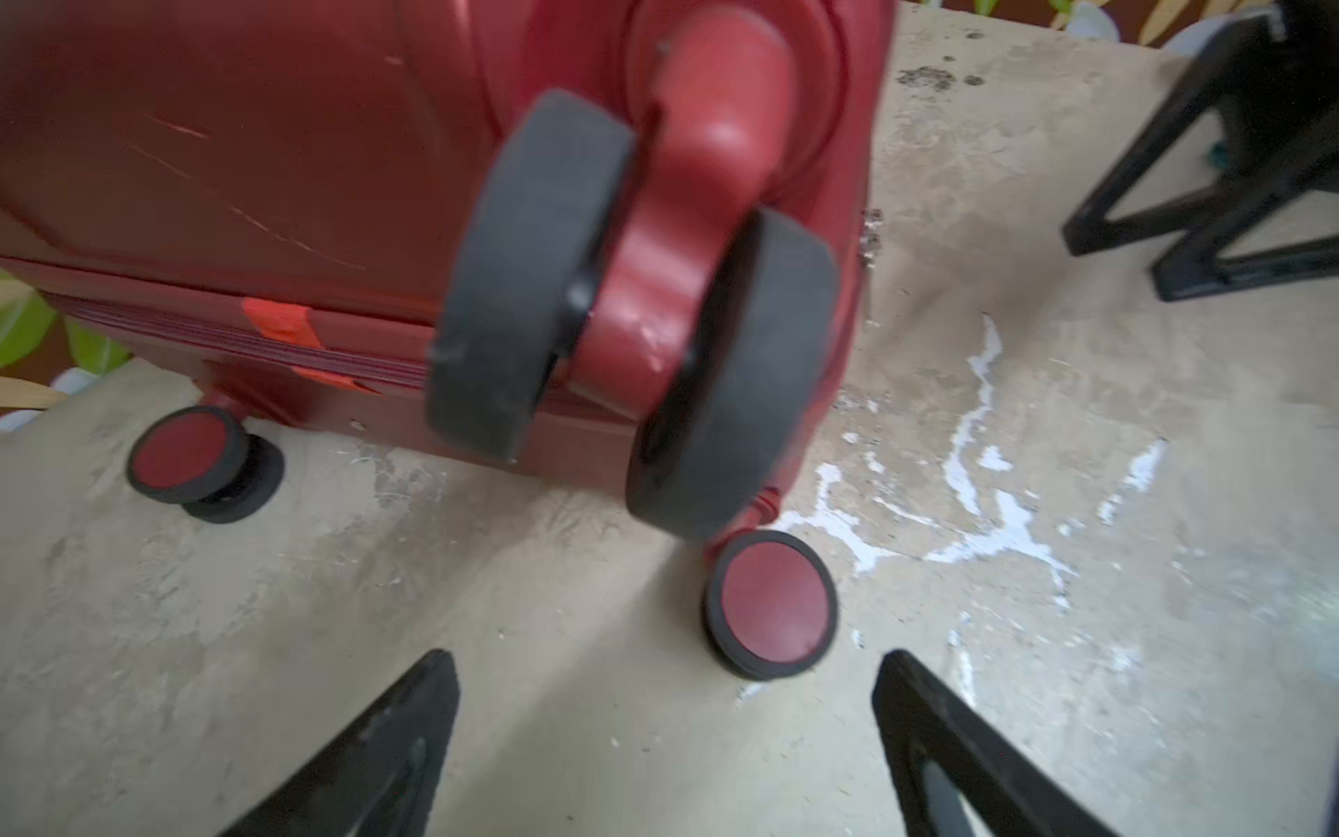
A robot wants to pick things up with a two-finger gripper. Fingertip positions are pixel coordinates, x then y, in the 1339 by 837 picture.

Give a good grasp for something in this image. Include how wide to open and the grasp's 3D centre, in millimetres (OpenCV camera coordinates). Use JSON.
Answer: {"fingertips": [[693, 572], [852, 653]], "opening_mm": 77, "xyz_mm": [48, 86, 220]}

